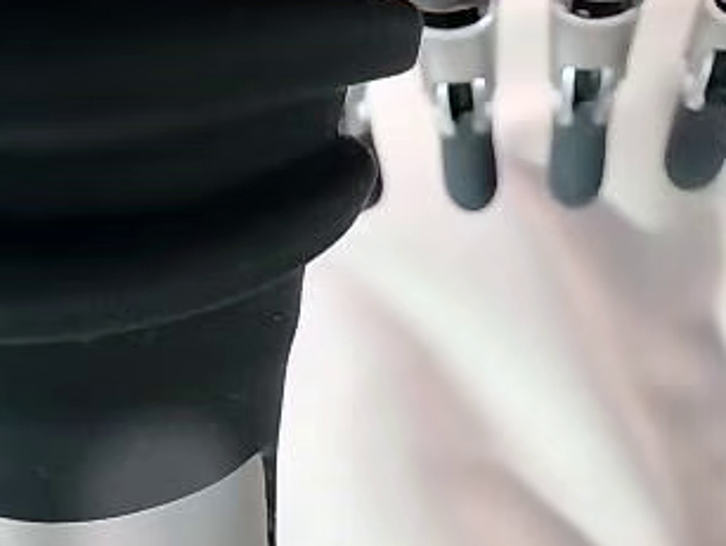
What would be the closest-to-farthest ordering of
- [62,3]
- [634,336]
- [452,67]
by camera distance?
[62,3] < [452,67] < [634,336]

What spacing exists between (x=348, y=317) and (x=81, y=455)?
247 millimetres

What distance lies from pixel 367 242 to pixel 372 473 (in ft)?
0.32

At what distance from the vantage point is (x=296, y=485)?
0.29 meters

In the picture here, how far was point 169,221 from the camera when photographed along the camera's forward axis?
0.181ft

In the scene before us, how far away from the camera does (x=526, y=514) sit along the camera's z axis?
0.871ft

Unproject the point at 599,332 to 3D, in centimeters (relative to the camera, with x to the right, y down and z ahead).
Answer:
(9.8, 2.3, 29.8)

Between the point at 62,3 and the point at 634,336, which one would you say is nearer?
the point at 62,3

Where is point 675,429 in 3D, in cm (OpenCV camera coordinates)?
(13.1, 6.4, 29.3)

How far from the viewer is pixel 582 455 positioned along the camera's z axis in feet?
0.91

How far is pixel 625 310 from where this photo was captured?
306mm

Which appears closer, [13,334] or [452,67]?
[13,334]

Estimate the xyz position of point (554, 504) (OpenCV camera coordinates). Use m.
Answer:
(0.072, 0.087, 0.268)

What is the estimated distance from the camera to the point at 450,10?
4.89 inches

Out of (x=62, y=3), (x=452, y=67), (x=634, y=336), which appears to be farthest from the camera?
(x=634, y=336)

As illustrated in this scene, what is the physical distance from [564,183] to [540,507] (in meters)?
0.15

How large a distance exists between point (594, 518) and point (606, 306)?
0.293 feet

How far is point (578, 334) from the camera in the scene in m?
0.29

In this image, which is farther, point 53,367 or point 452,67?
point 452,67

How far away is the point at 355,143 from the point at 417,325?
0.23 metres

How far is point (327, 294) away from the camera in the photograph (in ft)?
1.03

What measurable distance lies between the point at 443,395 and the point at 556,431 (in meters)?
0.05

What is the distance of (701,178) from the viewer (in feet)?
0.53
